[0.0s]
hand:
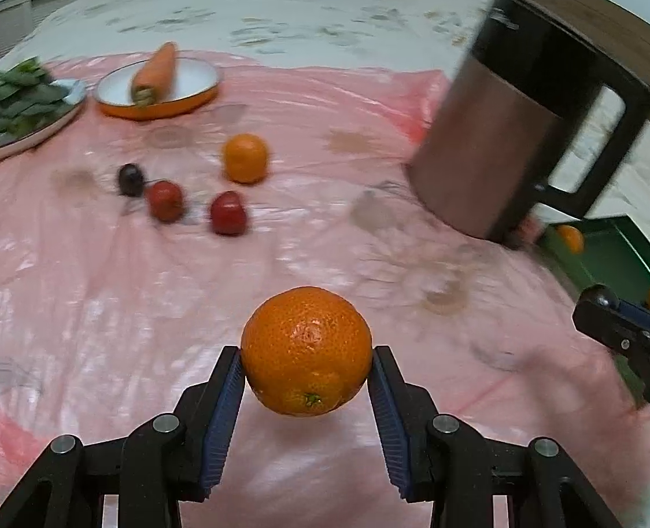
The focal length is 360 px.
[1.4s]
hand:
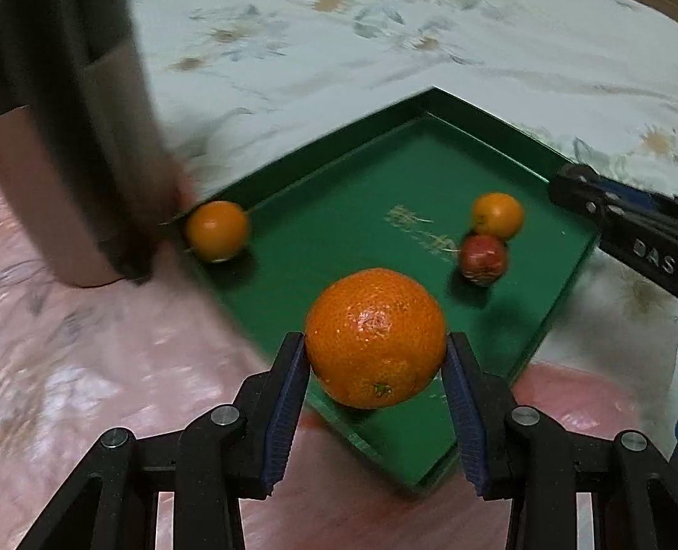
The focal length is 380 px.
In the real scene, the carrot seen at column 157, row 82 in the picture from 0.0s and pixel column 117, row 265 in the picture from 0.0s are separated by 0.238 m, point to point.
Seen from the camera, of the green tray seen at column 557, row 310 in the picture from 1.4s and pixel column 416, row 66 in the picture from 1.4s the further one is pixel column 416, row 66 in the picture from 1.4s.
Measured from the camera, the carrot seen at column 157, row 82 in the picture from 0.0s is 0.330 m away.
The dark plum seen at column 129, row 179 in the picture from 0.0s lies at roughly 0.256 m from the camera.
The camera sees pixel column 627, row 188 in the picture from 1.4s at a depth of 0.167 m.
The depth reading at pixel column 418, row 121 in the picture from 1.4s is 0.362 m.
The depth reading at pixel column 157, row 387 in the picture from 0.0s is 0.178 m.
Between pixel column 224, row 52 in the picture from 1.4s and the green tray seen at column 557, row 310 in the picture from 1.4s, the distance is 0.478 m.
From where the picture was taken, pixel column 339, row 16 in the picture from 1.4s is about 0.499 m away.
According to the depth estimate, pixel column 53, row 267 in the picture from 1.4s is 0.234 m from the camera.
